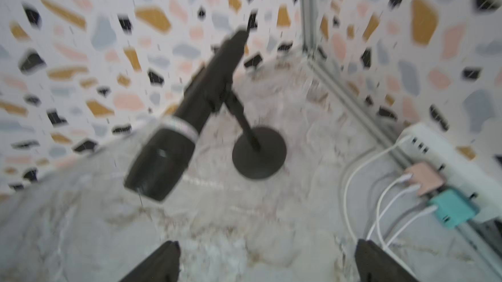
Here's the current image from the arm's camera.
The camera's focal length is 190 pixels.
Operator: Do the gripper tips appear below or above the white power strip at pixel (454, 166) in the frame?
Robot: below
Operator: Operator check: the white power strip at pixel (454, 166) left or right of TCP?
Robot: right
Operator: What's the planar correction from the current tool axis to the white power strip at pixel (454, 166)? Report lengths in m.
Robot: right 0.274 m, then down 0.072 m
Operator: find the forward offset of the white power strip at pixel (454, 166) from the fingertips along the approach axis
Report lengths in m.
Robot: ~0.181 m
